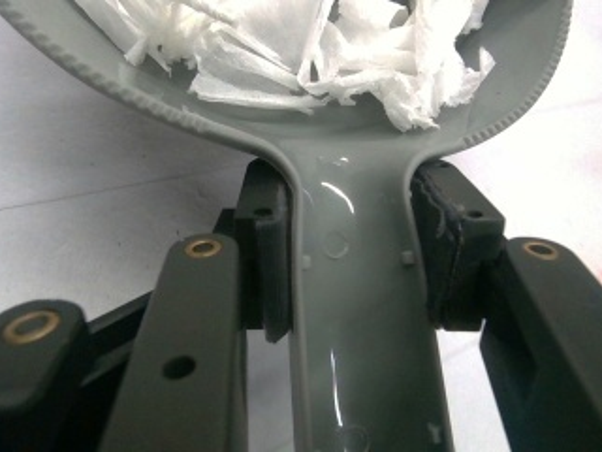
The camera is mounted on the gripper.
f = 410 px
Q1. distance from camera to pixel (469,243)?
(A) 145 mm (B) 76 mm
A1. (B)

Q2. distance from camera to pixel (119,364)?
(A) 34 mm (B) 125 mm (C) 65 mm (D) 238 mm
A2. (C)

Q3. distance from camera to pixel (262,306)?
(A) 84 mm (B) 189 mm (C) 126 mm (D) 56 mm
A3. (A)

